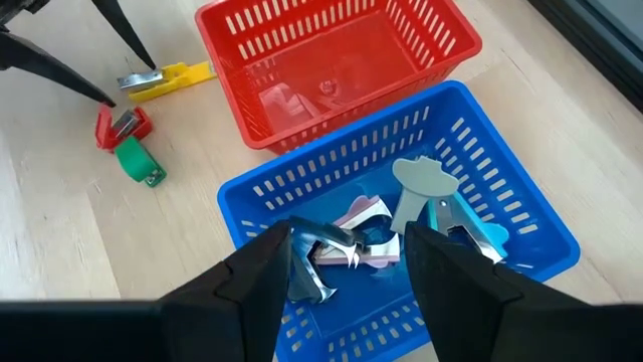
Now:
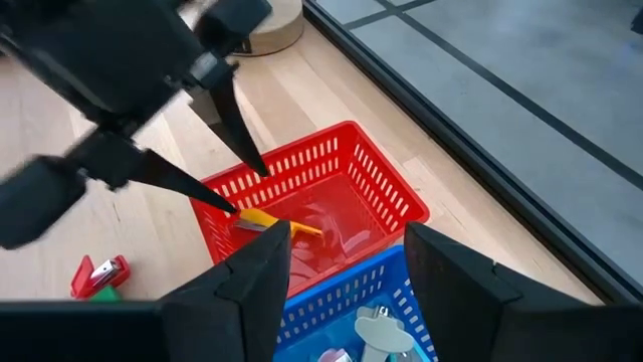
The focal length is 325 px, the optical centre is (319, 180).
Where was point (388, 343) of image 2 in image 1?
[428, 187]
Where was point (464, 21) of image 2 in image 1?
out of view
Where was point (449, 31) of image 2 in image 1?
out of view
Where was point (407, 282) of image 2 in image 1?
[454, 127]
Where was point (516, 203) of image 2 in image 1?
[599, 42]
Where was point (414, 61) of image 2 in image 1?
out of view
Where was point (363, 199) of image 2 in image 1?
[404, 43]
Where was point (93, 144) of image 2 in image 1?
moved
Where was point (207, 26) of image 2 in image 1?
out of view
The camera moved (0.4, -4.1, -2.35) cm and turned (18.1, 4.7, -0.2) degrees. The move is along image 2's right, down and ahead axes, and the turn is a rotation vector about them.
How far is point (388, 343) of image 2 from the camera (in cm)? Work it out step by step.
Match in image 1: (428, 187)
Lens distortion: small
With the camera's turn undone = (428, 187) rotated by (-18.1, -4.7, 0.2) degrees = (404, 293)
Disparity in y = 293 - 343 = -50 px
Pixels from centre = 293 - 180 = 113 px
Depth = (focal length · move down - pixels from centre · move ahead) / disparity = (325 · (-4.1) - 113 · (-2.35)) / (-50) = (-1332.5 - (-265.55)) / (-50) = -1066.95 / (-50) = 21.3 cm
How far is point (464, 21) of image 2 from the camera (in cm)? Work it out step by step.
Match in image 1: out of view, so can't triangulate
Depth by eye ≈ 205.6 cm
